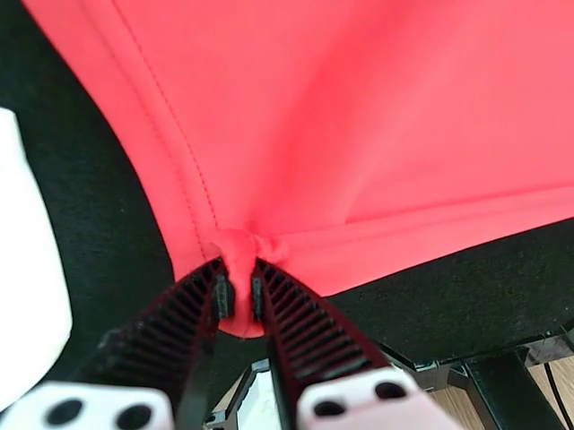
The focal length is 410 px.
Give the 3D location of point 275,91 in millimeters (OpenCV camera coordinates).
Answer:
(0, -37, 127)

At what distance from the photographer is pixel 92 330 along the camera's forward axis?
19.4 centimetres

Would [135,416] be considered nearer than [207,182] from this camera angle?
Yes

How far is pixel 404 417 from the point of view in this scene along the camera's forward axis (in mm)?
72

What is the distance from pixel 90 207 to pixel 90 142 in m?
0.027

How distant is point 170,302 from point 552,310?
0.213 meters

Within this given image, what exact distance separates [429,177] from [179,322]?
0.107 meters

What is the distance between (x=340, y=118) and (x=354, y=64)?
17 millimetres

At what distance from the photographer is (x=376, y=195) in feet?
0.509

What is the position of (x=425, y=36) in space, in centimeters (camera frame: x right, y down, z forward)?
(4.5, -5.2, 12.4)

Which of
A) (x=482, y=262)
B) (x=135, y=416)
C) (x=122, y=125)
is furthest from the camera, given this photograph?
(x=482, y=262)

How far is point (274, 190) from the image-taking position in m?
0.144

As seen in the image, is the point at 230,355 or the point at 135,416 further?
the point at 230,355

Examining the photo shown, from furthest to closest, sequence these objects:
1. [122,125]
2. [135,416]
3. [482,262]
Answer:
[482,262], [122,125], [135,416]

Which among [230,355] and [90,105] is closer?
[90,105]

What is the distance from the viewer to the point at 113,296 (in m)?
0.181

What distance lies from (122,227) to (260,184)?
5.9cm

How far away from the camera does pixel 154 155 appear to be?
130 millimetres

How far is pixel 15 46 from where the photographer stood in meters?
0.117

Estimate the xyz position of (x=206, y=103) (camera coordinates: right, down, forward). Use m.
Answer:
(-0.022, -0.032, 0.125)

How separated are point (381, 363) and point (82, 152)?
0.114 m

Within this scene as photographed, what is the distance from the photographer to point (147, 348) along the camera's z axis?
0.088 metres

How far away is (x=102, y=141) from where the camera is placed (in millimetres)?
136
